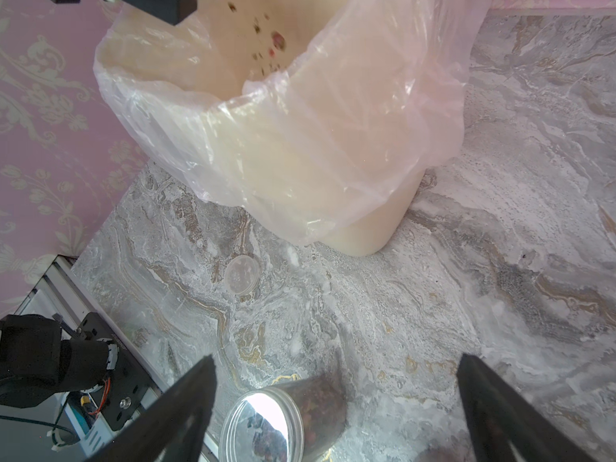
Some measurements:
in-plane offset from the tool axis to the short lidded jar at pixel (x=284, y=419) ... 4 cm to the left, then 12 cm down
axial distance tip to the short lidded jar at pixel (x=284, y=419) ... 5 cm
